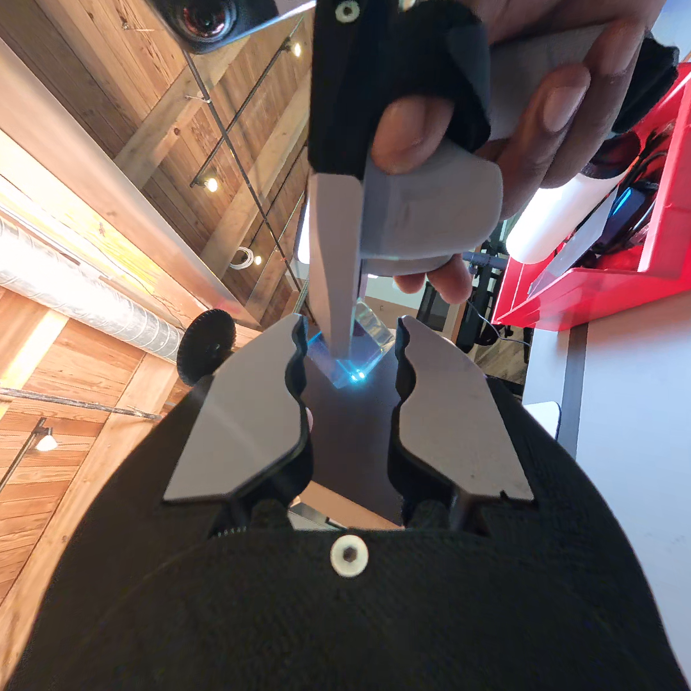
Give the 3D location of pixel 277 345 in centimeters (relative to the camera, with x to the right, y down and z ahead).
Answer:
(-2.3, 0.0, 10.6)

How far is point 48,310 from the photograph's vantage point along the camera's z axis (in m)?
1.921

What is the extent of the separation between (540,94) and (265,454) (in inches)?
5.26

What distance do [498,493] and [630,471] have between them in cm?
33.4

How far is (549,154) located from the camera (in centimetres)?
11.0

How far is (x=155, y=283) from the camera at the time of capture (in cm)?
238.8

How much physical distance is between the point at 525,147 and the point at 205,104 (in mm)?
3909

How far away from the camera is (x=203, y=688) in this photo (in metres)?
0.039

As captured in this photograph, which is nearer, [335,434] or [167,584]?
[167,584]

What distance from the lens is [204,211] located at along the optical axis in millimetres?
3398

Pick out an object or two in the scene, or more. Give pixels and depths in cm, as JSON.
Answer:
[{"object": "cube", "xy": [368, 341], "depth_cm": 12.5}, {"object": "red bin", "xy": [666, 209], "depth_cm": 26.2}]

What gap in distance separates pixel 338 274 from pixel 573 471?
0.075m

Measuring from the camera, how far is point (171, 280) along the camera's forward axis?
98.57 inches

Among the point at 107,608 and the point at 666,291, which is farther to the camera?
the point at 666,291

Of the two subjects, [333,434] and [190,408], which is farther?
[333,434]

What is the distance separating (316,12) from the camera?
7.5 centimetres

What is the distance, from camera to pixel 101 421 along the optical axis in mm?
2993

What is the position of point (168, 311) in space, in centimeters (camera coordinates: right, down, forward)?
(-144.2, -28.2, 258.7)
